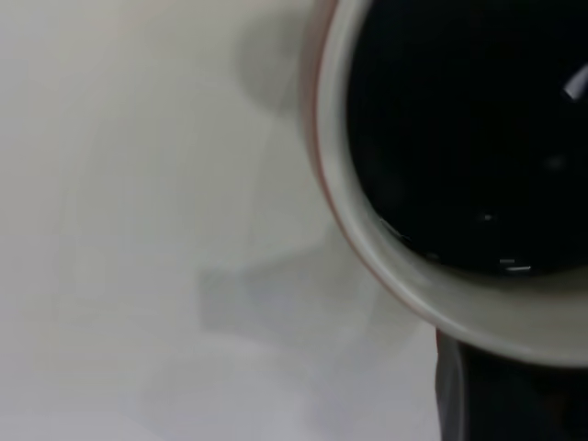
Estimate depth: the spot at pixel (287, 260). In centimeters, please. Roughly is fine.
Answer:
~20 cm
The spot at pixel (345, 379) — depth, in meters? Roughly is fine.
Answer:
~0.21 m
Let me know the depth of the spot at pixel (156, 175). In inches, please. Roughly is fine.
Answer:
~8 in
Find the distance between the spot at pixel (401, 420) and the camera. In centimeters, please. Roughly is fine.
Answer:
~21 cm
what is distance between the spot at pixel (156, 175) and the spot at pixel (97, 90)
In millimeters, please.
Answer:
~33 mm
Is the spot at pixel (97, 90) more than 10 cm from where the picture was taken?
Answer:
Yes
